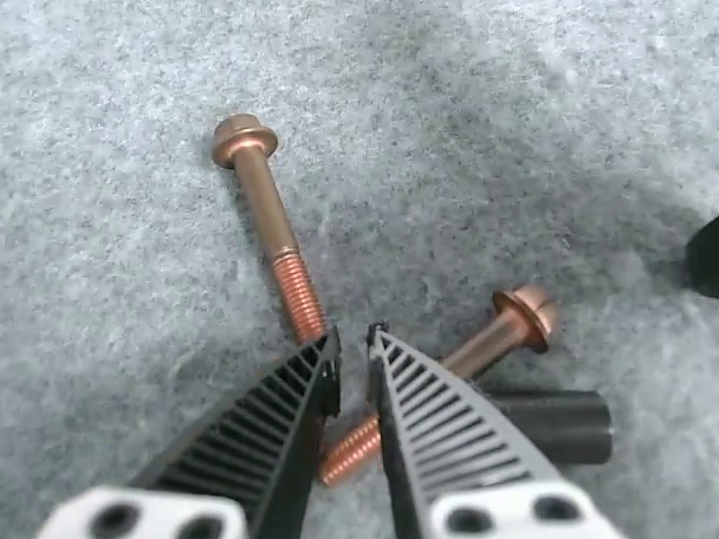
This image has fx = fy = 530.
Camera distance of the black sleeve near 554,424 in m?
0.129 metres
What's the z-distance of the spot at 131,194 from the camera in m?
0.167 metres
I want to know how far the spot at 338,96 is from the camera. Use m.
0.184 metres
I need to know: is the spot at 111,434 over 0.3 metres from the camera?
no
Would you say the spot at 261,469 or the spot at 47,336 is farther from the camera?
the spot at 47,336
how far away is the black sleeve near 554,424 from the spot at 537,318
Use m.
0.027 metres
